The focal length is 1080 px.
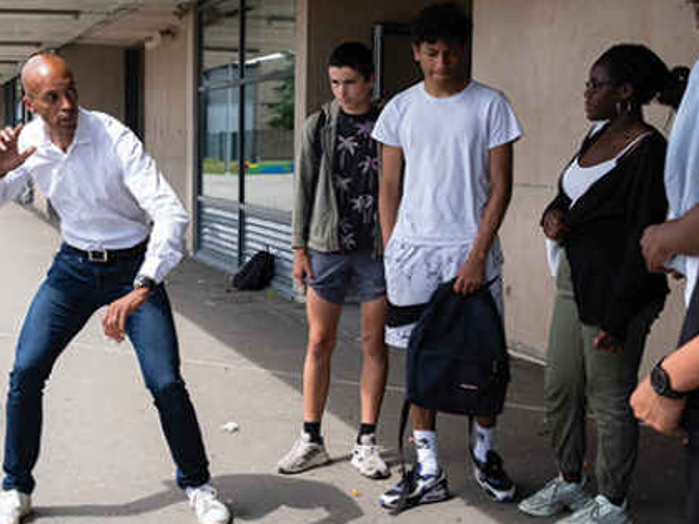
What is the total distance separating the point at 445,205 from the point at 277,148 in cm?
669

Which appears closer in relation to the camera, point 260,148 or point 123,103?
point 260,148

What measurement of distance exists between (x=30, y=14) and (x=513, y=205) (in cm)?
930

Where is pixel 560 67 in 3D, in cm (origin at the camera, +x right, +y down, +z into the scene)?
(134, -124, 697)

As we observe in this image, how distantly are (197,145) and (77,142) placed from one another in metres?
9.91

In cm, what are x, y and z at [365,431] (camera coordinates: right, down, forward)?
(7, 78, 500)

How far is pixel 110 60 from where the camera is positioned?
66.7 ft

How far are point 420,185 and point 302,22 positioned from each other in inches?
224

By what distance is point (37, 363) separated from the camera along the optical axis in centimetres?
410

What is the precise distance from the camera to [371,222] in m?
4.97

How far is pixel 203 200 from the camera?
13.9 m

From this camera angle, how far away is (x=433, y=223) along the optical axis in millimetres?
4369

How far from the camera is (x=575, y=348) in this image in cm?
425

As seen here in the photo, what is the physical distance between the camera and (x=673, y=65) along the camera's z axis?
5.95m

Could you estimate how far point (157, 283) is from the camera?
13.2 feet

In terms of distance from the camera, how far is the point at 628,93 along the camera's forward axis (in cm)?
404

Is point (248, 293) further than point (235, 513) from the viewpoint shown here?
Yes

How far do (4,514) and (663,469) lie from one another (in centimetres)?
291

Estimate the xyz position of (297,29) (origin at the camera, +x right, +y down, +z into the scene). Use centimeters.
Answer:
(-48, -214, 988)

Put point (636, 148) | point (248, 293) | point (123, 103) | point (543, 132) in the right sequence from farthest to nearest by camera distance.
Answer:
point (123, 103) > point (248, 293) > point (543, 132) > point (636, 148)

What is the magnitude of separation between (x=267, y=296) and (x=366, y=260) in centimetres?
573

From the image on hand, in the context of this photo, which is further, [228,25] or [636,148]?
[228,25]

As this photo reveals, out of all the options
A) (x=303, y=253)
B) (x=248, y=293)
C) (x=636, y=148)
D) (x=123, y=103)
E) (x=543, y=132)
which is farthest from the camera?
(x=123, y=103)
